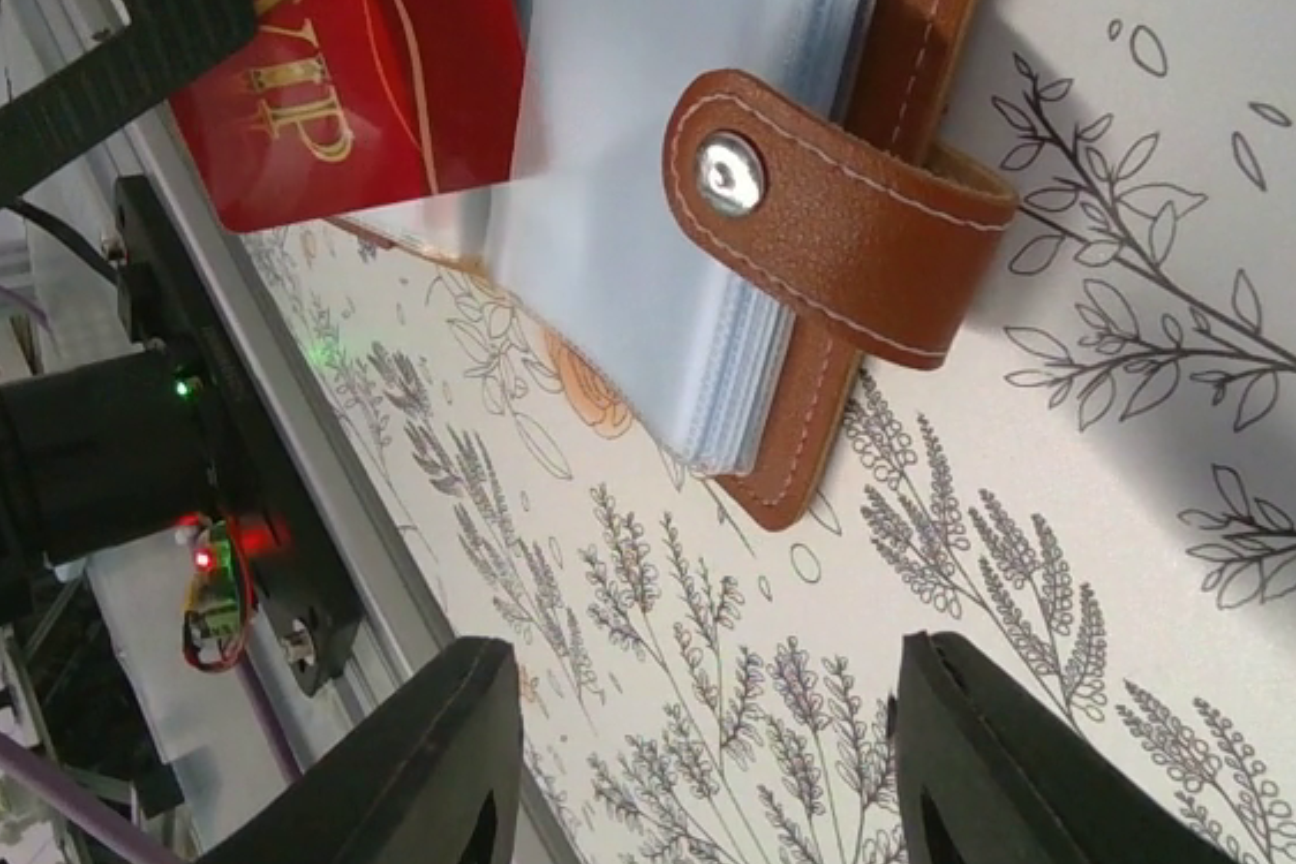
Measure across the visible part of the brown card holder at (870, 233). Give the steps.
True size ≈ 3.3 cm
Opposite edges: (668, 136), (960, 155)
Size in pixels = √((960 - 668)² + (155 - 136)²) = 293 px
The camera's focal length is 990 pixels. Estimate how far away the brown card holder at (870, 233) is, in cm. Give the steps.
Distance from the camera = focal length × true size / size in pixels = 990 × 3.3 / 293 = 11.2 cm
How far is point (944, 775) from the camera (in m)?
0.08
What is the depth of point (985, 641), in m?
0.13
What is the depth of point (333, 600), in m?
0.30
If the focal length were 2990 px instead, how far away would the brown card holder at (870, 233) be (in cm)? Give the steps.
Distance from the camera = focal length × true size / size in pixels = 2990 × 3.3 / 293 = 33.7 cm
